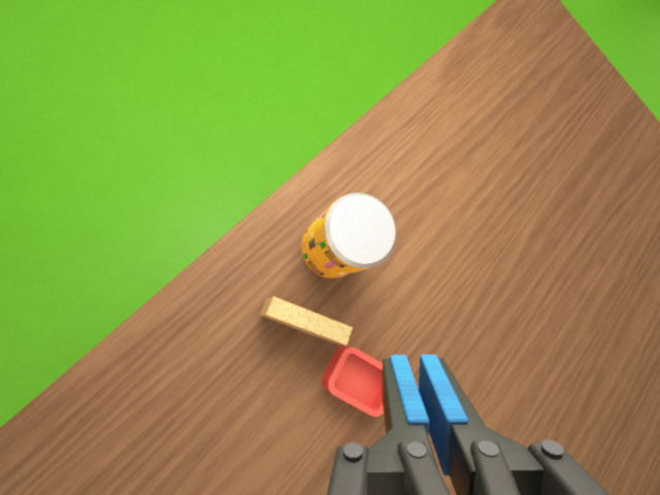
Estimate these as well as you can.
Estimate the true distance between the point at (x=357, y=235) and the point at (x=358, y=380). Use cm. 18.5cm
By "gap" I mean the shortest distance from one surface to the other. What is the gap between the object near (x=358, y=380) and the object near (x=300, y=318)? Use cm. 1.1cm
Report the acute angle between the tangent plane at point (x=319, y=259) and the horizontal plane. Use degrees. 90 degrees
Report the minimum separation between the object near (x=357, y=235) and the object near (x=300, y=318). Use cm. 4.8cm
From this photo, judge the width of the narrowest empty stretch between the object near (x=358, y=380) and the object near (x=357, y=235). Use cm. 8.0cm
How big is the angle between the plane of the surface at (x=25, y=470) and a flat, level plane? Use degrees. 0 degrees
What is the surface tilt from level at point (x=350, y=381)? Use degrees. 0 degrees
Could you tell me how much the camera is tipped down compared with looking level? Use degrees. 71 degrees
